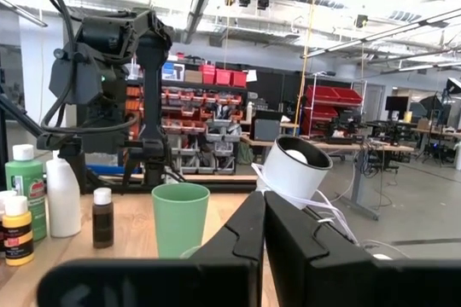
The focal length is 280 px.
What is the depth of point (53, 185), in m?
0.47
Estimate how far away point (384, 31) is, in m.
4.56
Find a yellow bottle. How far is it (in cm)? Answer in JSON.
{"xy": [16, 218], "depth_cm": 39.6}
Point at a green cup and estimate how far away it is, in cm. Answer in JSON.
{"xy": [174, 221], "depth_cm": 38.7}
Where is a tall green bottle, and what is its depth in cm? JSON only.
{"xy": [24, 169], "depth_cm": 44.3}
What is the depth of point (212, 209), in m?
0.68
